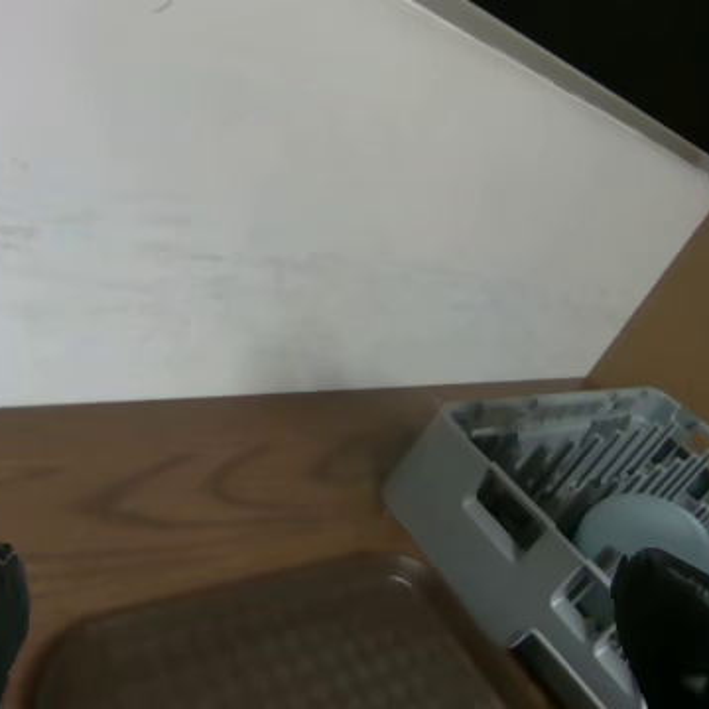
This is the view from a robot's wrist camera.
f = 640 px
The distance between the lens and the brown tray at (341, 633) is 429 millimeters.
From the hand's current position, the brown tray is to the right.
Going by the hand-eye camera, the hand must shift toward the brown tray down.
